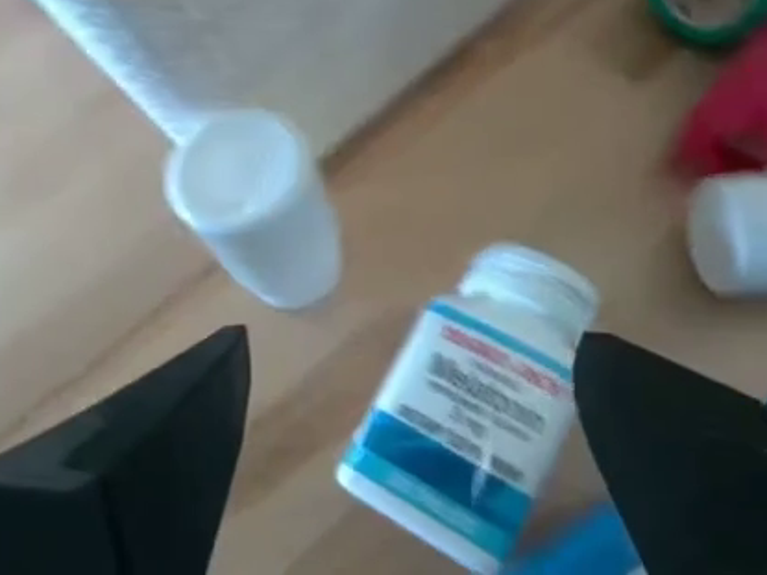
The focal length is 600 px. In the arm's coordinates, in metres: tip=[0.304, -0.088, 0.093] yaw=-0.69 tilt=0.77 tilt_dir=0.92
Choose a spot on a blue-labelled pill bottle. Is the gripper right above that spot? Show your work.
Blue-labelled pill bottle: pixel (474, 400)
Spot straight below the gripper: (405, 402)
Offset right in the picture ≈ 0.018 m
Offset up in the picture ≈ 0.000 m
Picture right, in the arm's axes = (cos(yaw), sin(yaw)) = (cos(-0.69), sin(-0.69)) = (0.771, -0.637)
Picture up, in the arm's axes = (-sin(yaw), cos(yaw)) = (0.637, 0.771)
Move = offset right × picture right + offset up × picture up = 0.018 × (0.771, -0.637) + 0.000 × (0.637, 0.771) = (0.014, -0.011) m
Target = tip + move = (0.304, -0.088) + (0.014, -0.011) = (0.318, -0.099) m
Length of the move = √(0.014² + (-0.011)²) = 0.018 m
Lined up (within 0.02 m)? 0.018 < 0.02, so yes
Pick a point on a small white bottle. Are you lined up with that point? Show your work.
Small white bottle: pixel (252, 206)
Spot straight below the gripper: (405, 402)
Offset right in the picture ≈ -0.037 m
Offset up in the picture ≈ 0.041 m
Picture right, in the arm's axes = (cos(yaw), sin(yaw)) = (cos(-0.69), sin(-0.69)) = (0.771, -0.637)
Picture up, in the arm's axes = (-sin(yaw), cos(yaw)) = (0.637, 0.771)
Move = offset right × picture right + offset up × picture up = -0.037 × (0.771, -0.637) + 0.041 × (0.637, 0.771) = (-0.002, 0.055) m
Target = tip + move = (0.304, -0.088) + (-0.002, 0.055) = (0.302, -0.033) m
Length of the move = √((-0.002)² + 0.055²) = 0.055 m
Lined up (within 0.02 m)? 0.055 ≥ 0.02, so no
